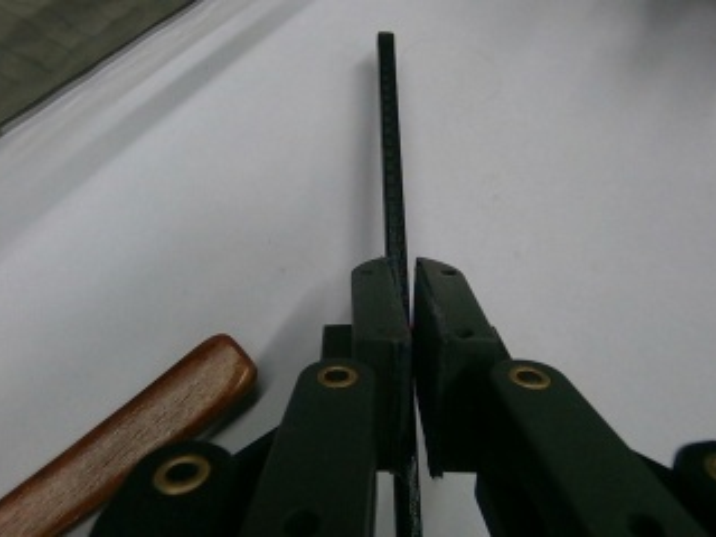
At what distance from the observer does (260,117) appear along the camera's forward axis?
0.537 feet

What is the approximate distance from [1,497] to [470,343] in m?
0.101

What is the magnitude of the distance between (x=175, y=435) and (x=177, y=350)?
23 millimetres

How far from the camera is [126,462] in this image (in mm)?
100

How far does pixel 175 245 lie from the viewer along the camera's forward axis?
0.443 feet

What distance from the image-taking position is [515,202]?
0.520 ft

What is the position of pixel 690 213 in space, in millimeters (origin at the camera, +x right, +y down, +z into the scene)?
(115, -19, 166)

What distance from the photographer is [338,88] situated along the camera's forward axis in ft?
0.577

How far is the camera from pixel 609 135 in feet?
0.596

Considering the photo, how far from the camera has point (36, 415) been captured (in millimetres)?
109

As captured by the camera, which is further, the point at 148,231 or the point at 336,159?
the point at 336,159

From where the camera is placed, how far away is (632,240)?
0.513 feet

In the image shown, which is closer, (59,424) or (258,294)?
(59,424)

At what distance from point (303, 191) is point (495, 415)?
99 millimetres

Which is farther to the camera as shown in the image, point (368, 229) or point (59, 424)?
point (368, 229)

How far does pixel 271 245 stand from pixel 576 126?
12.4cm

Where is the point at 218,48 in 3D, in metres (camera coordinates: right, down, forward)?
(-0.052, -0.081, 0.179)

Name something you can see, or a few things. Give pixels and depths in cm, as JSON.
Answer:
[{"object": "thin black chopstick", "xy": [394, 168], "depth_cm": 14.9}]
